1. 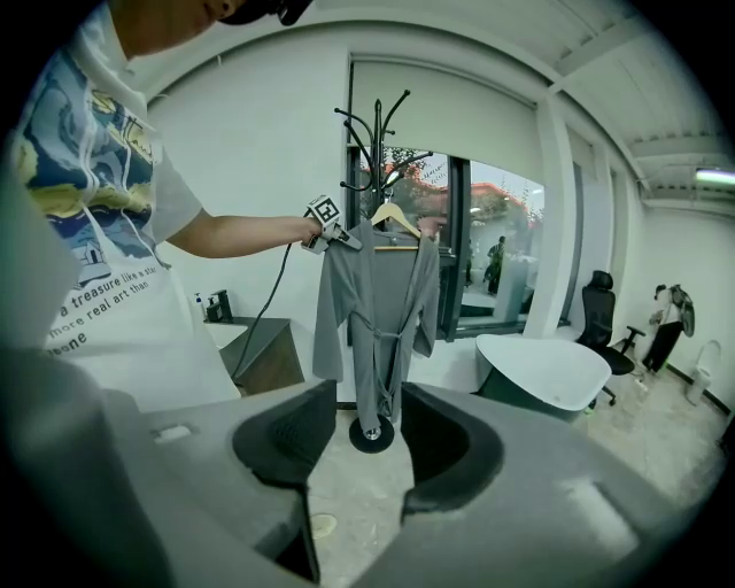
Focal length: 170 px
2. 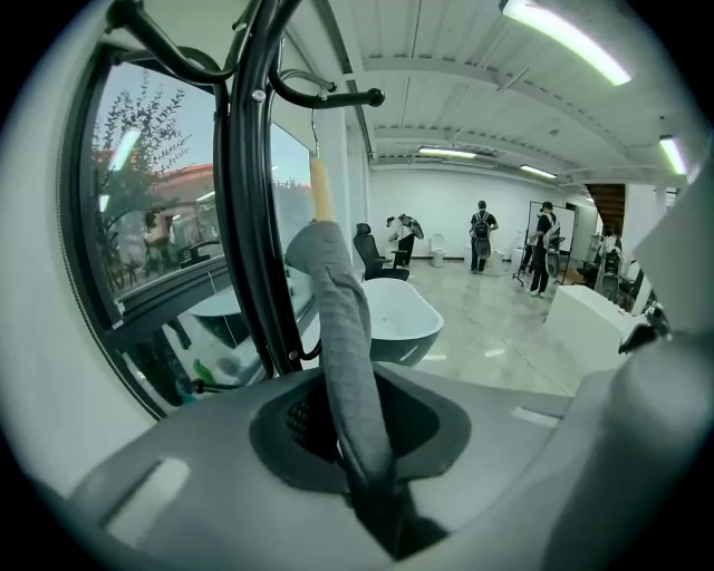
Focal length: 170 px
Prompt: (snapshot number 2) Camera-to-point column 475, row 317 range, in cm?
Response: 190.4 cm

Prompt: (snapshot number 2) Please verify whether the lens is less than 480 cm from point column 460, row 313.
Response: Yes

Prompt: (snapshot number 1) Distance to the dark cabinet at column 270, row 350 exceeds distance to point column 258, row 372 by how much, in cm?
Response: 9.9 cm

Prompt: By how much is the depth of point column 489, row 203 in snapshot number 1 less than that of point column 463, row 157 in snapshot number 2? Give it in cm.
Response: 197.8 cm

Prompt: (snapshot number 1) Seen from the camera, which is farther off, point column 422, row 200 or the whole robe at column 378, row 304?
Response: Point column 422, row 200

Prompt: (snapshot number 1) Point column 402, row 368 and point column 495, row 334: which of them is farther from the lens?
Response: Point column 495, row 334

